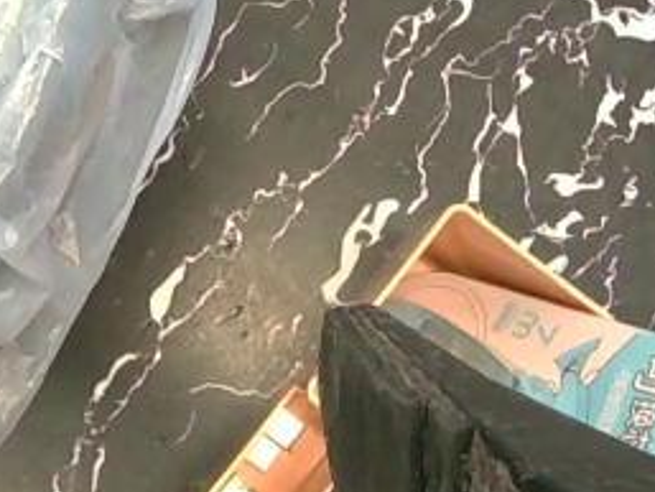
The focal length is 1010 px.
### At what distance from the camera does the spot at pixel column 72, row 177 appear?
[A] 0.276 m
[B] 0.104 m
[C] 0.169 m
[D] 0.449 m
[C]

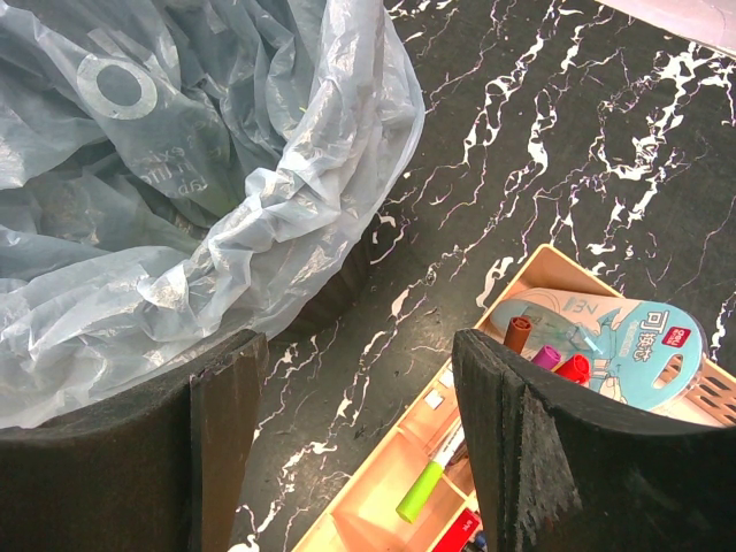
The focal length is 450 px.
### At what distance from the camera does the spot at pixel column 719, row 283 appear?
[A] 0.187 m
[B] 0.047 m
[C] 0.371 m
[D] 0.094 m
[C]

